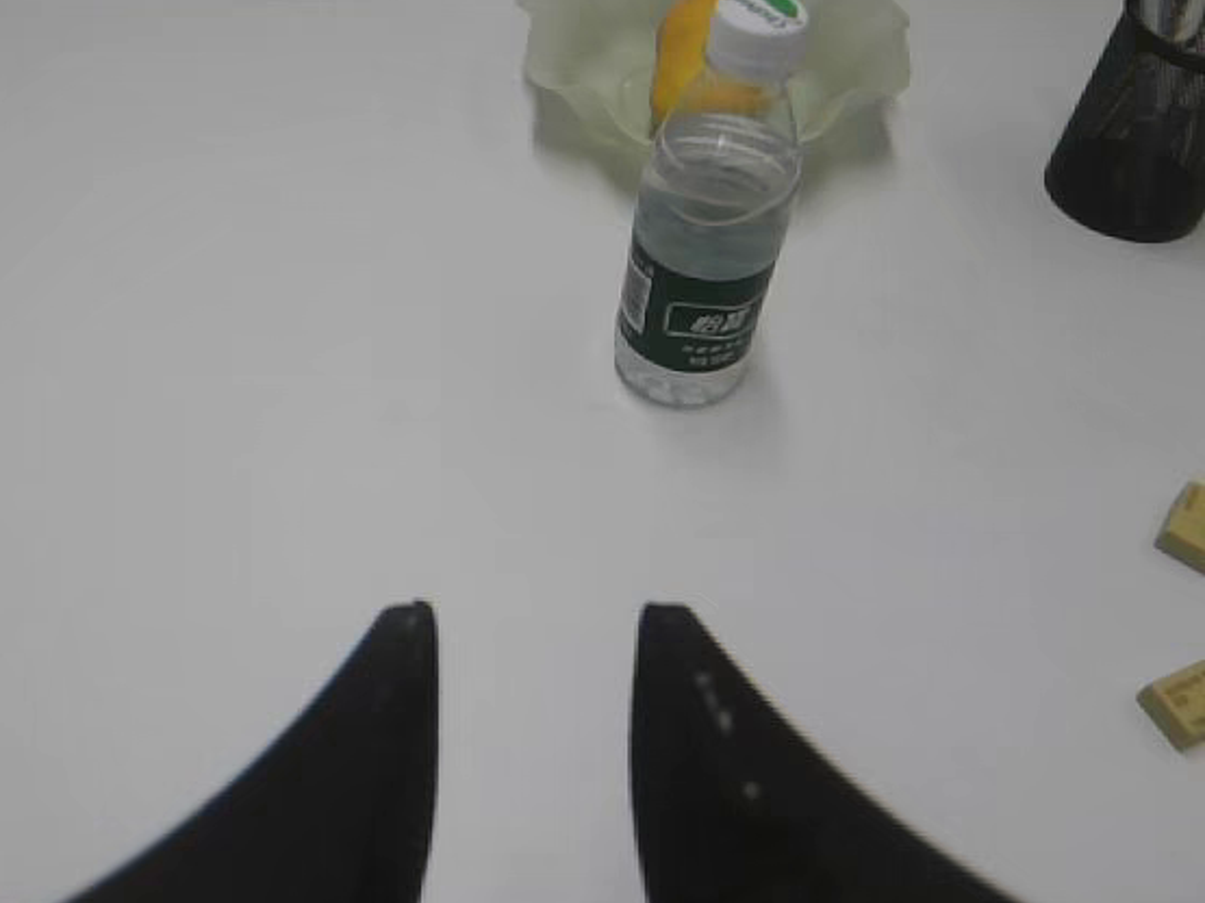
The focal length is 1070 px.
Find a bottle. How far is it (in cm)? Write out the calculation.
Position in the image: (719, 179)
Edges: (644, 178), (789, 214)
Apparent size = sqrt((789 - 644)^2 + (214 - 178)^2) = 149 px
True size ≈ 5.4 cm
Depth = focal length * true size / apparent size = 1070 * 5.4 / 149 = 38.8 cm
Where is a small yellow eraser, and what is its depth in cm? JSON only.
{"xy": [1173, 700], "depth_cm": 36.3}
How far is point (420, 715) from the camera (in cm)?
10.2
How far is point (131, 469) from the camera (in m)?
0.425
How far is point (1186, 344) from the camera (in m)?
0.491
